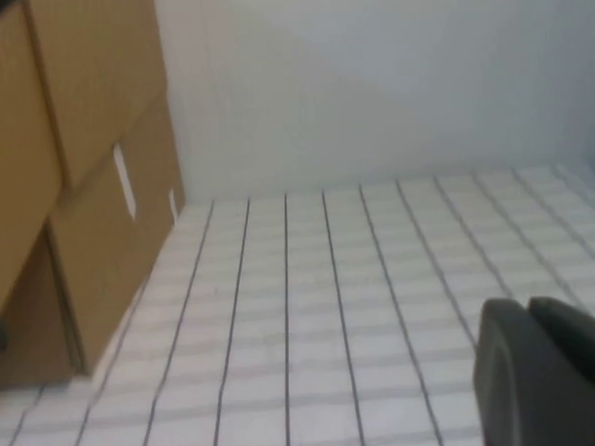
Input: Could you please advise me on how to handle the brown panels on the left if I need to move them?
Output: Hold them gently by the edges and avoid bending or crushing them.
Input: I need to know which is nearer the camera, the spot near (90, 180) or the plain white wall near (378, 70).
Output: the spot near (90, 180)
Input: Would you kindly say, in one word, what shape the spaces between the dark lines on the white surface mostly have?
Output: Rectangular
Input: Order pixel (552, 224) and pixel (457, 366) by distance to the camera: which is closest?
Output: pixel (457, 366)
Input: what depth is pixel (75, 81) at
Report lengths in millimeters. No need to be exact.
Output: around 429 mm
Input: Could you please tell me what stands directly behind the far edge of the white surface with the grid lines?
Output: A plain pale wall
